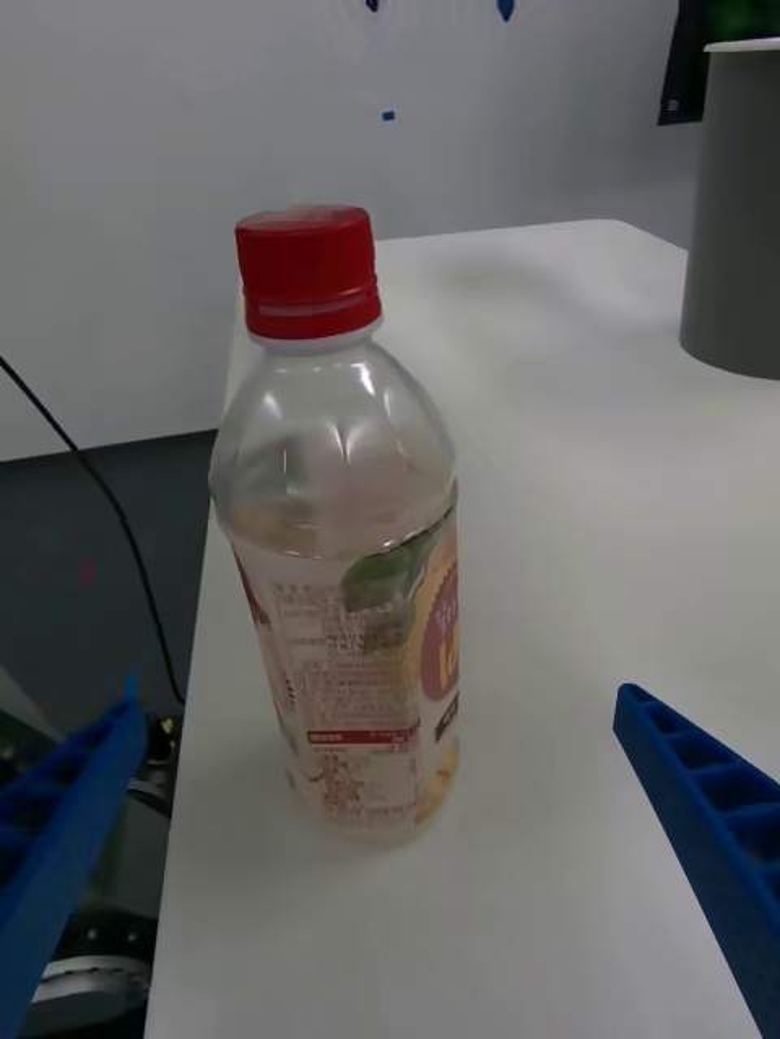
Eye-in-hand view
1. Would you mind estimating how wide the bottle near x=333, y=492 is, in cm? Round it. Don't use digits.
six centimetres
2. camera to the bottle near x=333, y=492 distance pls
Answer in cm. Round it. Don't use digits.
fifteen centimetres
